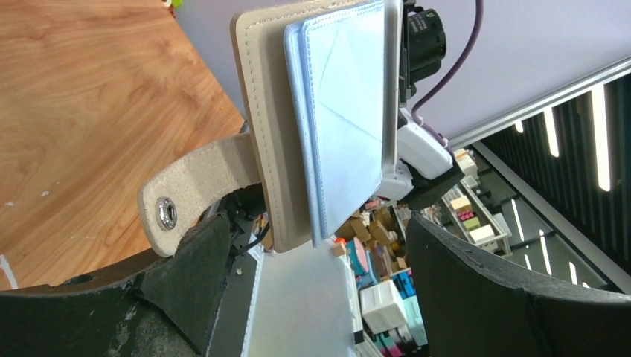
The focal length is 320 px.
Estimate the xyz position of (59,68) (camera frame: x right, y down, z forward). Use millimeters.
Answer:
(-263, -114, 318)

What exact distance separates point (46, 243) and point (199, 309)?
0.696 feet

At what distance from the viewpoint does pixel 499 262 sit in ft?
0.298

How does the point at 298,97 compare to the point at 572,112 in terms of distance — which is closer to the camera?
the point at 298,97

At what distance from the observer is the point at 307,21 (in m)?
0.092

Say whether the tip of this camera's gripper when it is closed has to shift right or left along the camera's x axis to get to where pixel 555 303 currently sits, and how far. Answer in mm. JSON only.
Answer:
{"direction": "right", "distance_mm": 42}

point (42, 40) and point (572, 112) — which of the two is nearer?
point (42, 40)

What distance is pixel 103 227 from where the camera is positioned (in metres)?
0.288

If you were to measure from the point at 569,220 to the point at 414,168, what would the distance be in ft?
15.417

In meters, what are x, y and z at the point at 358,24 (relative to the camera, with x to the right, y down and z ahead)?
(0.013, -0.056, 0.114)

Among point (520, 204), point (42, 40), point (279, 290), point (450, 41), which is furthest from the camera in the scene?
point (520, 204)

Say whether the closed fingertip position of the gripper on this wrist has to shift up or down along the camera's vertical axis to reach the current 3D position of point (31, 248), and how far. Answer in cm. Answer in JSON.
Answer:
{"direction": "down", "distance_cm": 3.1}

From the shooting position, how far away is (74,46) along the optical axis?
0.348 meters

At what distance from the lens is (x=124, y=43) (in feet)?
1.427

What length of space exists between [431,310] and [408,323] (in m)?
4.293

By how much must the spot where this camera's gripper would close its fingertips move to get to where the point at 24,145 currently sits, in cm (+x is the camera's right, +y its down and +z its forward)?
(-23.7, -4.6, 10.5)

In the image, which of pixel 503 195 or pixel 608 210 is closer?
pixel 608 210

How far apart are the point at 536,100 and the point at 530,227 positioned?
177.65 inches

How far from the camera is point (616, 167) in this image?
9.866ft

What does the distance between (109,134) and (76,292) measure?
34.5cm

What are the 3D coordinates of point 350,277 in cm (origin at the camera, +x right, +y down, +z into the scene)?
(8.9, 29.2, 97.6)

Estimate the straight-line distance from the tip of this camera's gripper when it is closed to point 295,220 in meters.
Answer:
0.024

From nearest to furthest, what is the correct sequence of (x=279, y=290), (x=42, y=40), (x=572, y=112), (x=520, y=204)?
(x=42, y=40) → (x=279, y=290) → (x=572, y=112) → (x=520, y=204)

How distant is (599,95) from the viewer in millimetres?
2845

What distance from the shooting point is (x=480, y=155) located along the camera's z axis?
505.3cm

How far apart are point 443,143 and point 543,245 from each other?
15.907 ft

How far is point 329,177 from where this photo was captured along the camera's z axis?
127 mm
